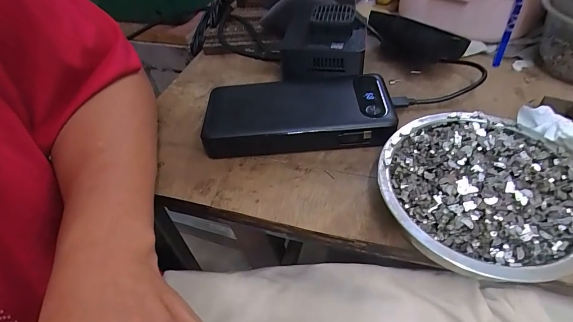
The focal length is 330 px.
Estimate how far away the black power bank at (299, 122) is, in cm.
28.1
